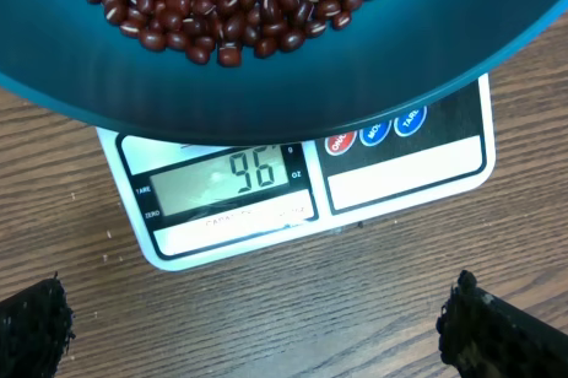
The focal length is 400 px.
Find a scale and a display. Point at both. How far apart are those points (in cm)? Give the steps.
Scale: at (221, 200), depth ≈ 16.0 cm
Display: at (245, 172), depth ≈ 15.8 cm
Difference across the image ≈ 1.5 cm
Depth difference = 16.0 − 15.8 = 0.2 cm
Total distance = √(difference across the image² + depth difference²) = √(1.5² + 0.2²) = 1.5 cm
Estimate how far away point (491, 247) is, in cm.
18.7
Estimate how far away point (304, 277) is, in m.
0.183
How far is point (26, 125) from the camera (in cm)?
16.8
